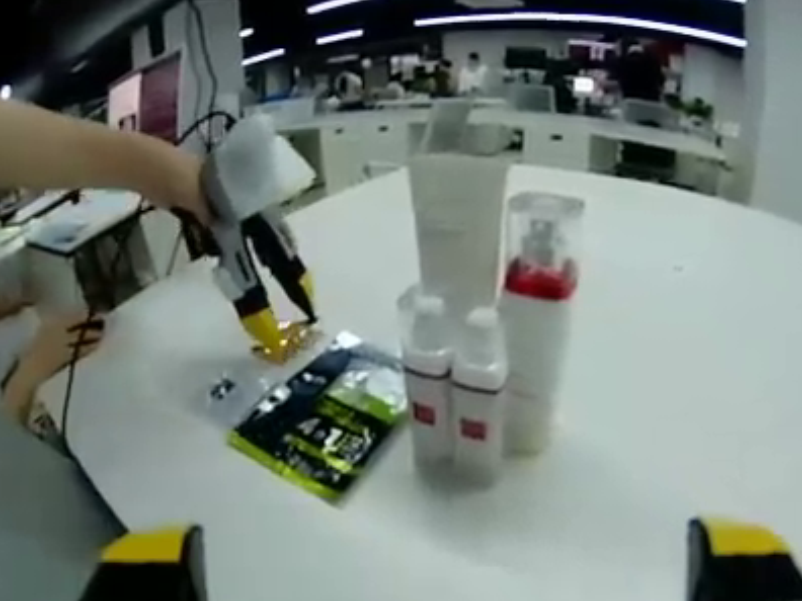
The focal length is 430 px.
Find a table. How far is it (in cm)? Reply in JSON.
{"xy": [776, 383], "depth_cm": 31.6}
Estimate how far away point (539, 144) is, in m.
2.191
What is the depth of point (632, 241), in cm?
60.0
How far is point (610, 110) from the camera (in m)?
3.838
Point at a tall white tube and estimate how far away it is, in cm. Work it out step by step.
Location: (460, 229)
Edges: (416, 233), (501, 240)
Span in the image = sqrt((501 - 416)**2 + (240 - 233)**2) = 85 px
Actual span ~ 4.9 cm
Distance from the camera = focal length * actual span / span in the image = 430 * 4.9 / 85 = 24.8 cm
